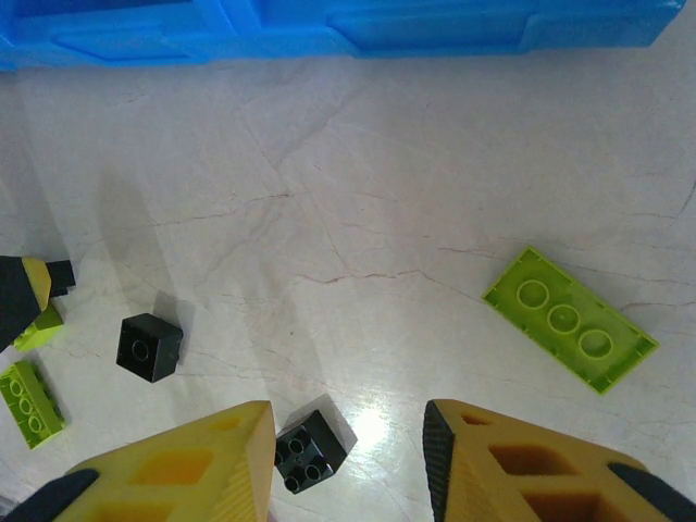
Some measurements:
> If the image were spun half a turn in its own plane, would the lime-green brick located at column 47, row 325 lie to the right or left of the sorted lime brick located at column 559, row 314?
right
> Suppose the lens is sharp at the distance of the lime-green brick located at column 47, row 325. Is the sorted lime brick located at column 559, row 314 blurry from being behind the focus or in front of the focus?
in front of the focus
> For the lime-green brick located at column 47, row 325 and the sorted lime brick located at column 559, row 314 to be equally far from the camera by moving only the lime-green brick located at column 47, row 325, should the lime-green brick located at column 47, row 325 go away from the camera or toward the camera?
toward the camera
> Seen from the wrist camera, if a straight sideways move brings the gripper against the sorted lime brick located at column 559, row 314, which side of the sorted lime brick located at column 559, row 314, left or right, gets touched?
left
